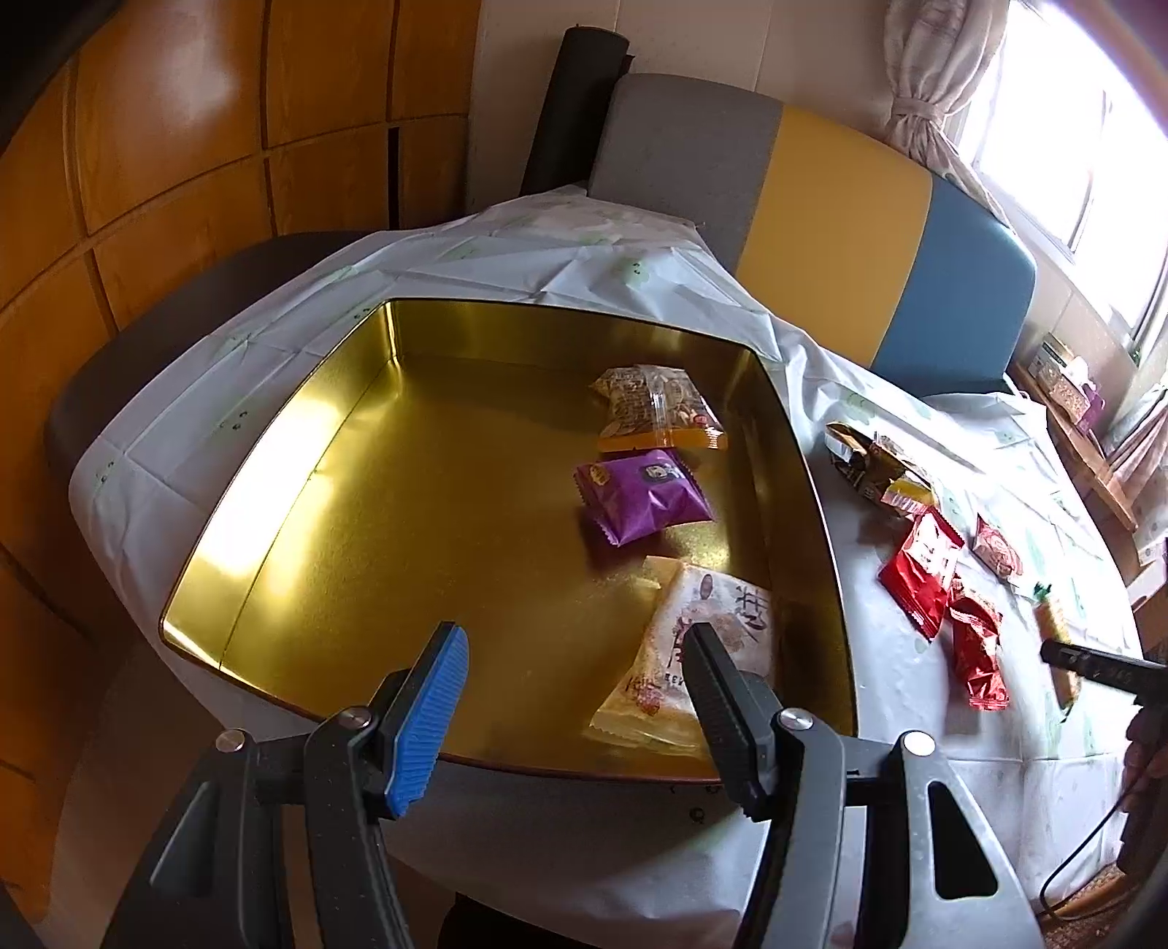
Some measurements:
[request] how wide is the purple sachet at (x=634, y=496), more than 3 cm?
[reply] yes
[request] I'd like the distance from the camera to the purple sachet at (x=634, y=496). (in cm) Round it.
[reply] 21 cm, roughly.
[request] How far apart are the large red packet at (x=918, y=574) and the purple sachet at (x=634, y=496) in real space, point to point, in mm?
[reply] Best guess: 206 mm.
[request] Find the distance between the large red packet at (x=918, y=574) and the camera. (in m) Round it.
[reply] 0.23 m or so.
